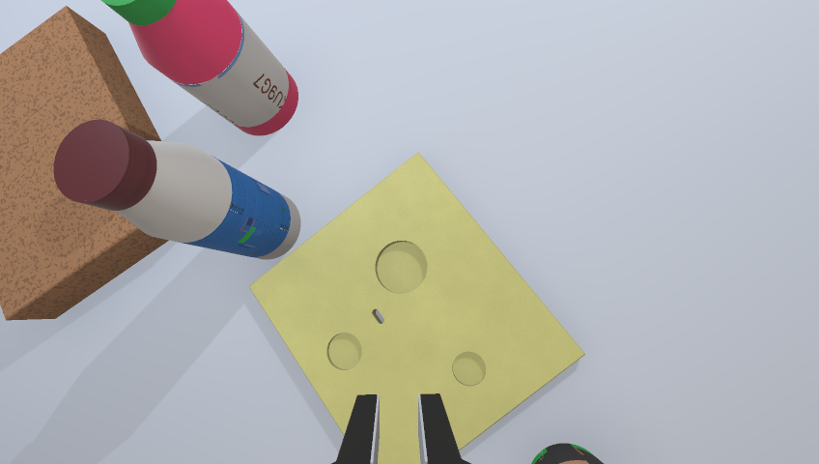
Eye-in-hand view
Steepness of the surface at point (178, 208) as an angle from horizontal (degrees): 72 degrees
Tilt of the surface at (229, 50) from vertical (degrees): 0 degrees
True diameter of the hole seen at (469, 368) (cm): 2 cm
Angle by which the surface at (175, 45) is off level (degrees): 63 degrees
